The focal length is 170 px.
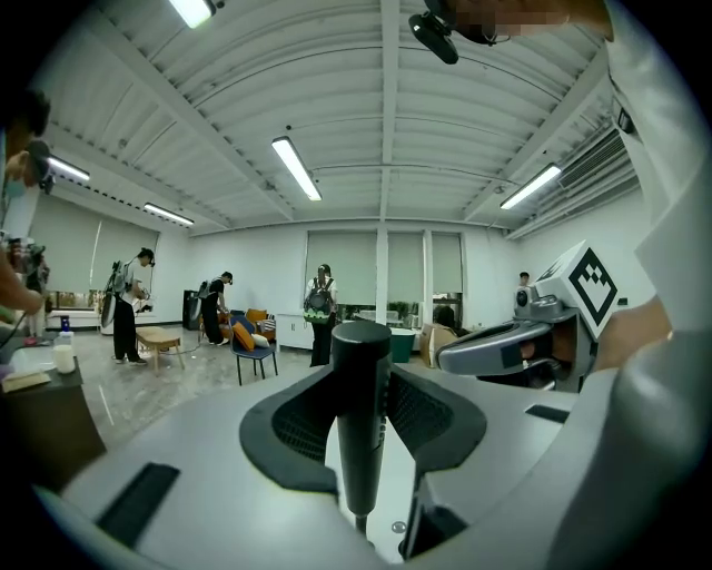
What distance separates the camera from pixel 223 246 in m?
3.630

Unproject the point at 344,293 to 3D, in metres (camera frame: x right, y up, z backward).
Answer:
(-0.278, -0.191, -3.437)

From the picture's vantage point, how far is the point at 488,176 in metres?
1.666

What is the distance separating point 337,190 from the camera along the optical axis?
2635 millimetres

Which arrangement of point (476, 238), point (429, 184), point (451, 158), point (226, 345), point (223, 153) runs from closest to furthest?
point (223, 153)
point (451, 158)
point (429, 184)
point (226, 345)
point (476, 238)

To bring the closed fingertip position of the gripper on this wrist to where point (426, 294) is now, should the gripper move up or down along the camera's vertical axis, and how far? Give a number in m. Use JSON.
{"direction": "down", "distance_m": 0.154}

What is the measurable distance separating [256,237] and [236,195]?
121.1 cm

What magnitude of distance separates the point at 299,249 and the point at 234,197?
1.692 metres

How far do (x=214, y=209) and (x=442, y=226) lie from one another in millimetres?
5009

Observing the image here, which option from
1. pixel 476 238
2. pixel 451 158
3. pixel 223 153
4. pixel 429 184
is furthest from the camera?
pixel 476 238

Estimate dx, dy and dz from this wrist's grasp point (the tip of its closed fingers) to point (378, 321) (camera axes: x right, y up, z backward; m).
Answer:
(0.406, -0.682, -3.158)

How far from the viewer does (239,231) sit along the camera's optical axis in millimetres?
3637

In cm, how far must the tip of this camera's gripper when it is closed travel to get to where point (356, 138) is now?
223.2

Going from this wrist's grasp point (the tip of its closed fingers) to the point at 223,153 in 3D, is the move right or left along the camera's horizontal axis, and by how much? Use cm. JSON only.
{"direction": "left", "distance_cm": 155.5}

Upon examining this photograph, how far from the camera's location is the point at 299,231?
11.516 ft

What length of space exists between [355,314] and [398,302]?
923 mm

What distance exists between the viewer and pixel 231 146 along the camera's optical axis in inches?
55.46

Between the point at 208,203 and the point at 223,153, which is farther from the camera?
the point at 208,203

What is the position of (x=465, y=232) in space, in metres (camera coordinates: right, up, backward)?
(2.314, 1.119, -3.179)

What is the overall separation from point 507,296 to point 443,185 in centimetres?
271.9

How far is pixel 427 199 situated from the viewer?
2742 millimetres

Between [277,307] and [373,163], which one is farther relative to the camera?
[277,307]

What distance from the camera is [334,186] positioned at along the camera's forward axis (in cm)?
250.8

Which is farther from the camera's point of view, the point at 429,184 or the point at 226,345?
the point at 226,345

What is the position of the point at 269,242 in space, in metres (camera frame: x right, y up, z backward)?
(-2.016, 0.963, -3.542)

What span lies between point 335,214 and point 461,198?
2400mm

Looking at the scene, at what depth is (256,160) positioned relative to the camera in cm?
176.4
